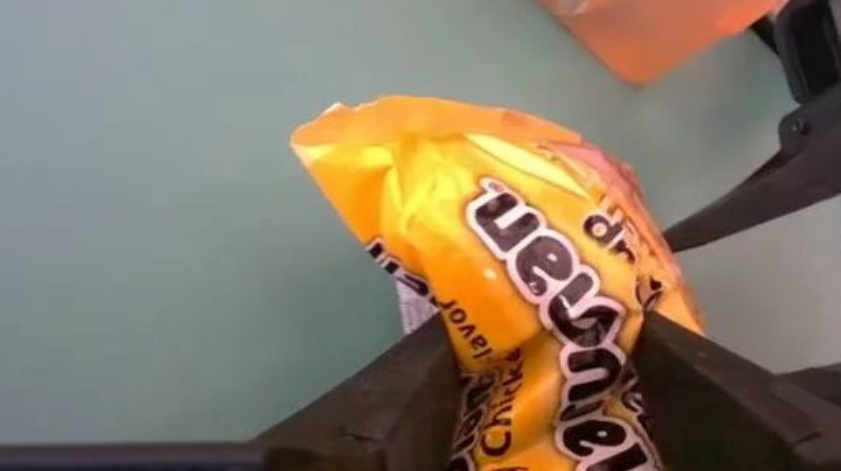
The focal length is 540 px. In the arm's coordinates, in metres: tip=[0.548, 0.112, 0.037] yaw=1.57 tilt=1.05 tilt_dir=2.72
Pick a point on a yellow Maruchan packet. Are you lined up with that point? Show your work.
Yellow Maruchan packet: at (493, 211)
Where the gripper would land if it went straight down: (550, 334)
Error right in the picture ≈ -0.028 m
Error up in the picture ≈ 0.007 m
Picture right, in the arm's axes = (cos(yaw), sin(yaw)) = (cos(1.57), sin(1.57)) = (0.001, 1.000)
Picture up, in the arm's axes = (-sin(yaw), cos(yaw)) = (-1.000, 0.001)
Move = error right × picture right + error up × picture up = -0.028 × (0.001, 1.000) + 0.007 × (-1.000, 0.001) = (-0.007, -0.028) m
Goal = tip + move = (0.548, 0.112) + (-0.007, -0.028) = (0.541, 0.084) m
Distance to move = √((-0.007)² + (-0.028)²) = 0.029 m
Lined up (within 0.02 m)? 0.029 ≥ 0.02, so no
